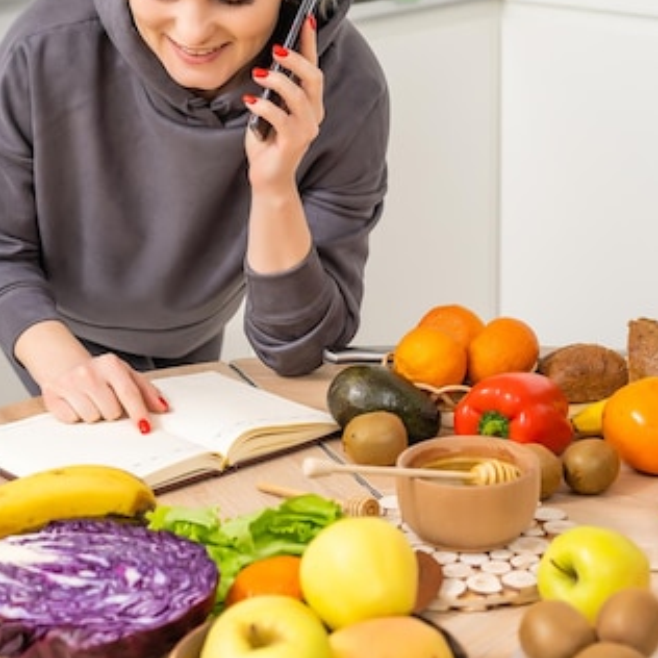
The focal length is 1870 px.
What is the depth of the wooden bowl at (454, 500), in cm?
146.8
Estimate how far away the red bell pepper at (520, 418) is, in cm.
165.1
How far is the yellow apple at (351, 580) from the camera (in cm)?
131.1
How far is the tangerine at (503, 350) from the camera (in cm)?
181.4
